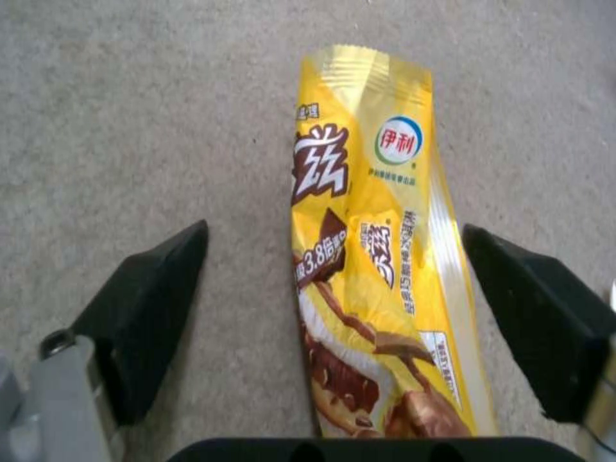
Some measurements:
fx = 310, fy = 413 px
The depth of point 552,83 is 294 millimetres.
Point 212,23 appears at a camera distance of 176 millimetres.
Point 455,109 appears at a camera distance of 211 millimetres.
Point 172,136 has a depth from the camera of 145 millimetres.
The nearer to the camera, of point 562,185 and point 250,109, is point 250,109.
The distance of point 250,109 from point 559,190 is about 214 millimetres.
Point 559,190 has a depth from the camera of 216 millimetres.
